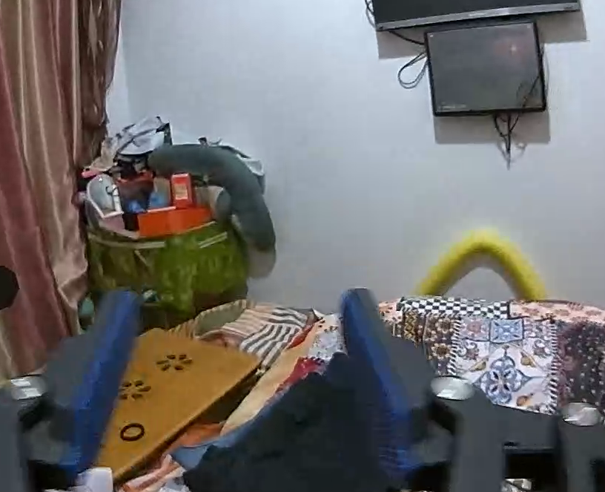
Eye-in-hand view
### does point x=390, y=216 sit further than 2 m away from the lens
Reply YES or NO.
NO

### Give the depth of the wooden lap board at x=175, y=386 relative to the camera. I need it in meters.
0.88 m

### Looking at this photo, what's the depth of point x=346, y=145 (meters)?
1.71 m

